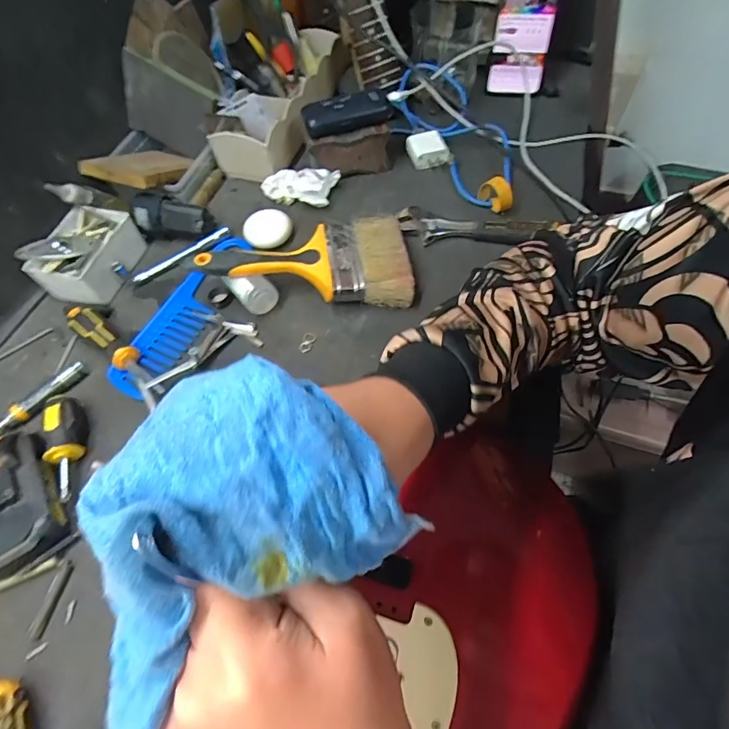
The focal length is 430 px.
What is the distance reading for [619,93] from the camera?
0.67 m

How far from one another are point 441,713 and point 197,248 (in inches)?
19.37

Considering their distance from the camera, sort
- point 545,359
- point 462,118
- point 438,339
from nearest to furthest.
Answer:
point 438,339 < point 545,359 < point 462,118

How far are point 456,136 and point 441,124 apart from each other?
7.1cm

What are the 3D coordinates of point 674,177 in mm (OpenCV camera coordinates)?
(504, -304, 705)

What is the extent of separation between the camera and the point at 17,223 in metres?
0.46

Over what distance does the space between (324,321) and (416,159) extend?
0.27 m

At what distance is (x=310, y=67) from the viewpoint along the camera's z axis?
2.066 feet

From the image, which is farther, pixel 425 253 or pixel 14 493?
pixel 425 253

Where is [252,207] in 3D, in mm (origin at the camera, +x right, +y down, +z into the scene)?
(-144, -202, 555)

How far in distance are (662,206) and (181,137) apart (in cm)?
57.3

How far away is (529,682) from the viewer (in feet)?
1.56

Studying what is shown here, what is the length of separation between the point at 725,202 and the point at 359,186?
0.40 meters

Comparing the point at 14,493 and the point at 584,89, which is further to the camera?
the point at 584,89

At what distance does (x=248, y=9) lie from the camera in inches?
22.46

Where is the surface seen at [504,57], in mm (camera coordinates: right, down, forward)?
(195, -428, 602)

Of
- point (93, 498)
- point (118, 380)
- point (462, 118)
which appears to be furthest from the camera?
point (462, 118)

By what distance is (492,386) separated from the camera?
0.27 metres

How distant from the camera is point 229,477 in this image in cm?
15.3

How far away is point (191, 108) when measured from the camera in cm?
54.3

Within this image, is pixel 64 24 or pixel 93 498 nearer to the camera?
pixel 93 498

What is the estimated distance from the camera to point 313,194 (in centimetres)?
52.9

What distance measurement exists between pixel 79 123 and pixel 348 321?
41.3cm
